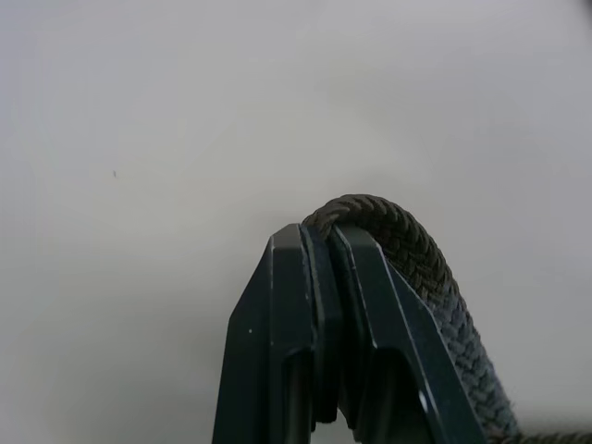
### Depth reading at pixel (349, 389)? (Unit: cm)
6.1

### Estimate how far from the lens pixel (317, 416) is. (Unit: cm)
6.3

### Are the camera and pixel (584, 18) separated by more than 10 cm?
yep

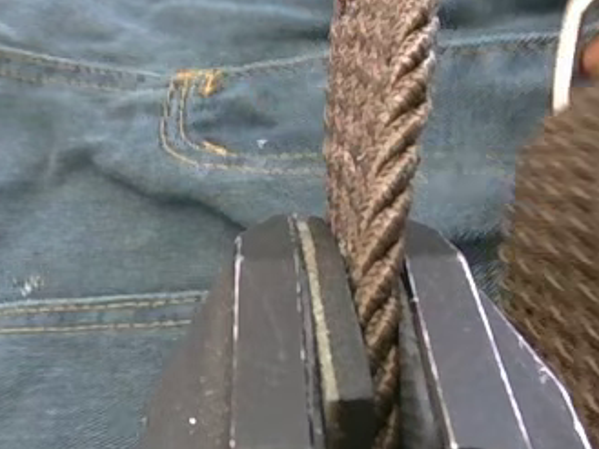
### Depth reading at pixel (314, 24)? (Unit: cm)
21.3

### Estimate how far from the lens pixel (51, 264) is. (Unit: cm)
20.6

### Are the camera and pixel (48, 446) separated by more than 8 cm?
yep

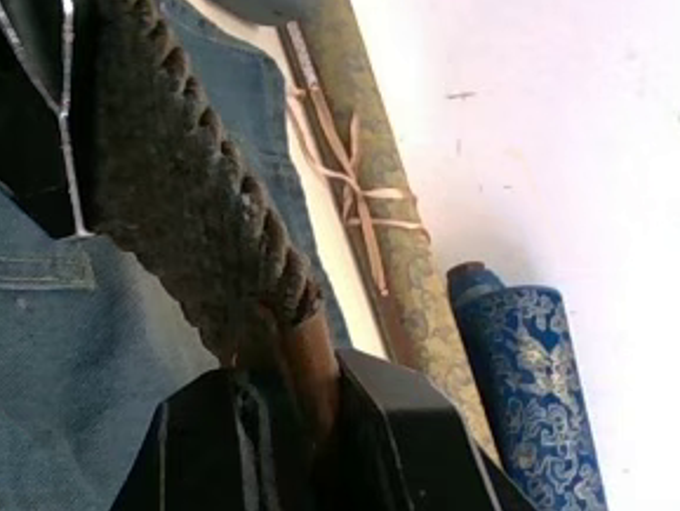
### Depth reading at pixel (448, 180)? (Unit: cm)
68.5

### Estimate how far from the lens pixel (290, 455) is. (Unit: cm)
7.4

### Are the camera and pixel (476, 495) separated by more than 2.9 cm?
yep

